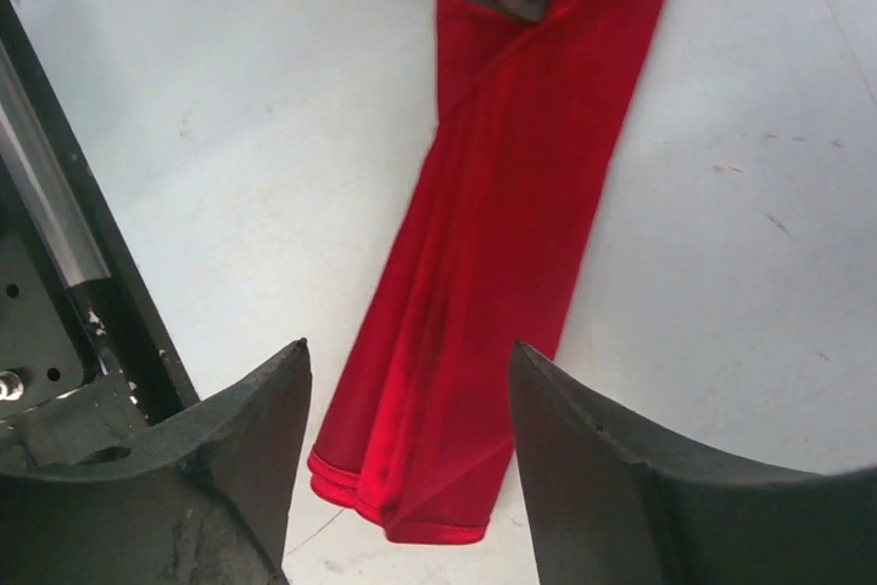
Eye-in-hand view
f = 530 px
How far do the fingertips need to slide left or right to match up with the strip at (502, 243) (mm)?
Close to 36 millimeters right.
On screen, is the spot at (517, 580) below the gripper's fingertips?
Yes.
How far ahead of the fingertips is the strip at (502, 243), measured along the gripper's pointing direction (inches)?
Estimated 2.4 inches.
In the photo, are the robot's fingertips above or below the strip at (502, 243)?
In the photo, the robot's fingertips are below the strip at (502, 243).
